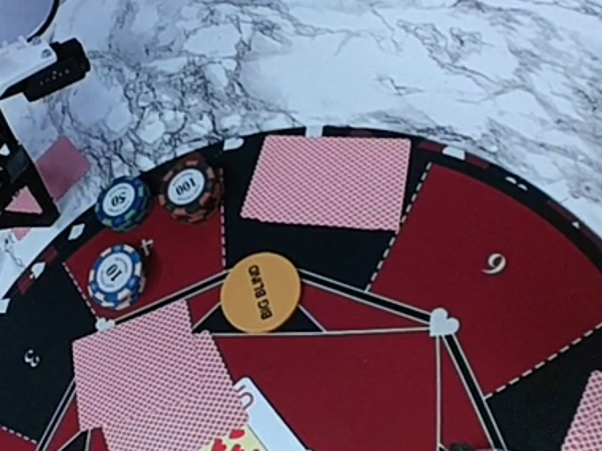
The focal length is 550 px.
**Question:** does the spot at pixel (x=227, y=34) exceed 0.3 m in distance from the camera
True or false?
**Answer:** true

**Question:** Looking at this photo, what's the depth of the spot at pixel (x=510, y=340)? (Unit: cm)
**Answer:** around 26.3 cm

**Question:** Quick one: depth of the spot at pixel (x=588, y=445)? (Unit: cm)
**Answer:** around 22.6 cm

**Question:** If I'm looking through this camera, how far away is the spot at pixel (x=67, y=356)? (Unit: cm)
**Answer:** around 33.4 cm

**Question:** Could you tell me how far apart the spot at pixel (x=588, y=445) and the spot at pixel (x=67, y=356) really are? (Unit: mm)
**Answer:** around 313 mm

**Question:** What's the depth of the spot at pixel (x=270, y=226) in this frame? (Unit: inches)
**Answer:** around 13.3 in

